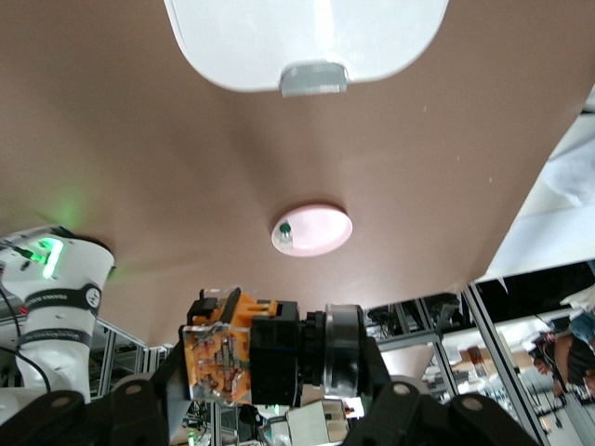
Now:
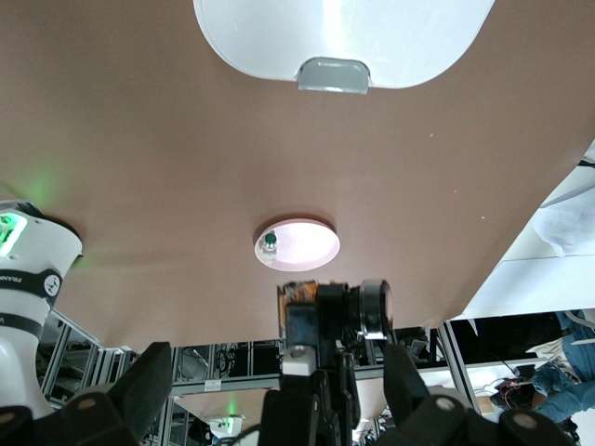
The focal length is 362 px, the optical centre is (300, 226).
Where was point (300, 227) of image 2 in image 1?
[311, 213]
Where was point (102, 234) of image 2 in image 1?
[130, 245]
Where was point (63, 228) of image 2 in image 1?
[94, 244]
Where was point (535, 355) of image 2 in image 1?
[569, 305]
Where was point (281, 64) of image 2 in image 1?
[262, 75]
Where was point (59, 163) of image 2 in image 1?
[81, 187]
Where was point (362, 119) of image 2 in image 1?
[353, 104]
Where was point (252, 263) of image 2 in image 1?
[271, 253]
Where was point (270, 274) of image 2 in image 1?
[290, 261]
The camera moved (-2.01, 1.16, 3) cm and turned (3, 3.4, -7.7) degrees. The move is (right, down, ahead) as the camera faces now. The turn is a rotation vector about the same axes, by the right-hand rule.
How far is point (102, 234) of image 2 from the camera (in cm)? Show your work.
Match in image 1: (130, 245)
Lens distortion: small
With the camera's turn undone = (130, 245) rotated by (-3, -3.4, 7.7) degrees = (100, 240)
Shift in y = 240 - 234 = 6 px, too small to triangulate
Depth ≈ 70.9 cm
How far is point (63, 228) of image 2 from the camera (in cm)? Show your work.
Match in image 1: (94, 244)
Lens distortion: small
With the camera's turn undone = (94, 244) rotated by (-3, -3.4, 7.7) degrees = (62, 234)
Shift in y = 234 - 228 = 6 px, too small to triangulate
Depth ≈ 66.7 cm
